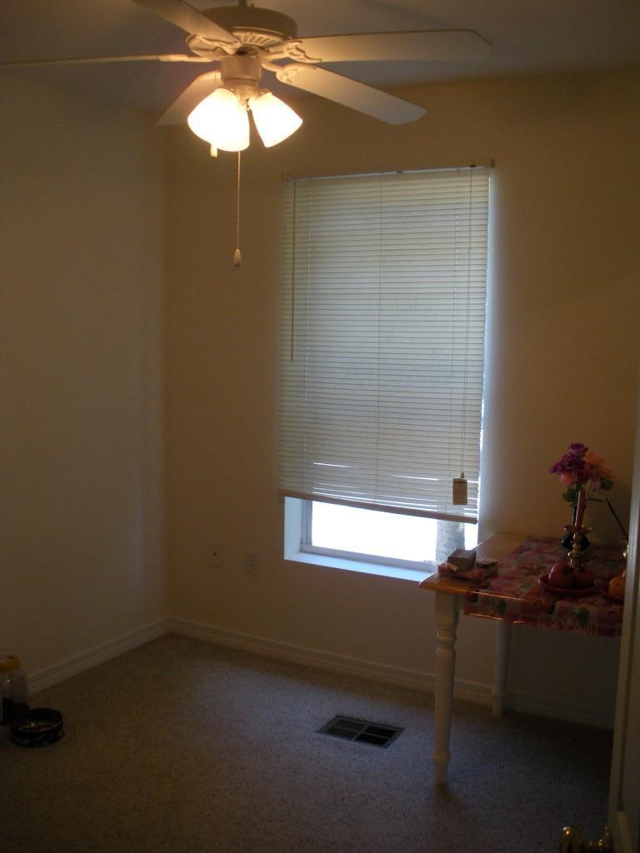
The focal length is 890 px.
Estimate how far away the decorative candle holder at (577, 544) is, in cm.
293.6
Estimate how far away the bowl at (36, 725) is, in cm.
327.6
